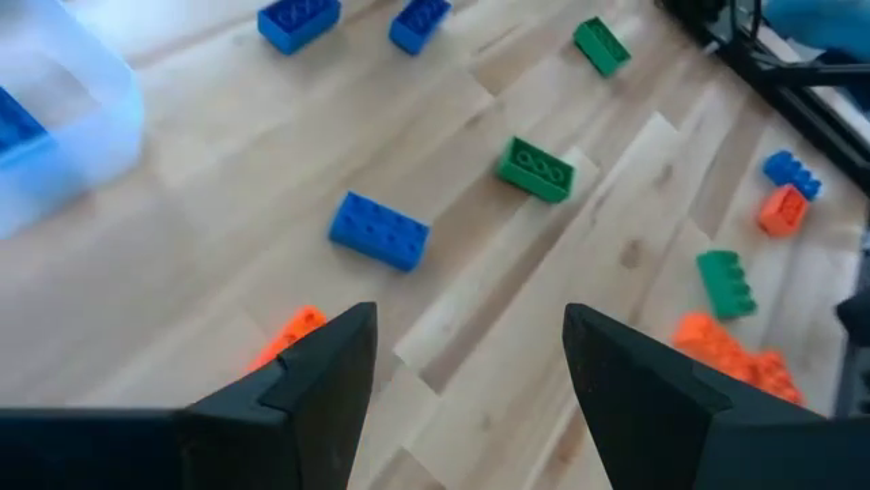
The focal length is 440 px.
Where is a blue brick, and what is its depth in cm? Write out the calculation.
Location: (309, 21)
Opposite edges: (258, 27), (331, 27)
Apparent span = 331 − 258 = 73 px
Real span ≈ 6.0 cm
Distance = focal length × real span ÷ apparent span = 440 × 6.0 ÷ 73 = 36.2 cm
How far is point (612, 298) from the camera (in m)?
0.385
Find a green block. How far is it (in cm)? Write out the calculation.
Location: (530, 169)
Opposite edges: (527, 191), (547, 154)
Apparent span = √((547 − 527)² + (191 − 154)²) = 42 px
Real span ≈ 3.9 cm
Distance = focal length × real span ÷ apparent span = 440 × 3.9 ÷ 42 = 40.9 cm
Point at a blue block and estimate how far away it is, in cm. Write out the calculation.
Location: (375, 230)
Opposite edges: (336, 213), (422, 250)
Apparent span = √((422 − 336)² + (250 − 213)²) = 94 px
Real span ≈ 6.5 cm
Distance = focal length × real span ÷ apparent span = 440 × 6.5 ÷ 94 = 30.4 cm
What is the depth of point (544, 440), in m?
0.316
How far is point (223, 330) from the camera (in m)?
0.270
